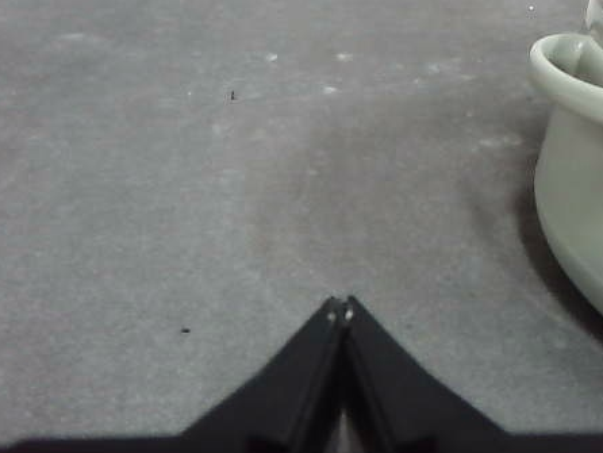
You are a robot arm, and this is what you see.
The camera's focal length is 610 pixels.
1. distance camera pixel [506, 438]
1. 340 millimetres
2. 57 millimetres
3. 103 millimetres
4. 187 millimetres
2. 57 millimetres
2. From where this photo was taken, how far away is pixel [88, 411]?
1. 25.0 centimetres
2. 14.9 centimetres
1. 25.0 centimetres
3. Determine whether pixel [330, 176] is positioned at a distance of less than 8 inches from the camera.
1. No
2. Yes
1. No
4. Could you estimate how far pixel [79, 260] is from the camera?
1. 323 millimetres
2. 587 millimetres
1. 323 millimetres
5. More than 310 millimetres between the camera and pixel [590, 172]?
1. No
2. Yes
1. No
